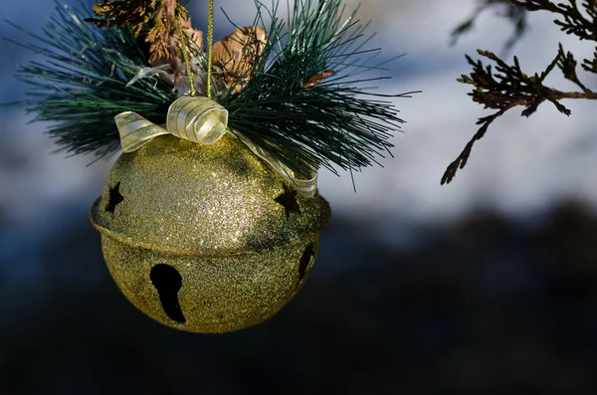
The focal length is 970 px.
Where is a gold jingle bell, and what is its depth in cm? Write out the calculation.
Pixel: (206, 234)
Endpoints: (95, 202), (311, 266)
Apparent size = √((311 - 95)² + (266 - 202)²) = 225 px
Actual size ≈ 8.1 cm
Depth = focal length · actual size / apparent size = 970 · 8.1 / 225 = 34.9 cm
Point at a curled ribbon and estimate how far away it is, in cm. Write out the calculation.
Pixel: (202, 132)
Endpoints: (118, 114), (315, 174)
Apparent size = √((315 - 118)² + (174 - 114)²) = 206 px
Actual size ≈ 7.1 cm
Depth = focal length · actual size / apparent size = 970 · 7.1 / 206 = 33.4 cm
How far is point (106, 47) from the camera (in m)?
0.382
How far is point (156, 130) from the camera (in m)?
0.347
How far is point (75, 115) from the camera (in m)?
0.373
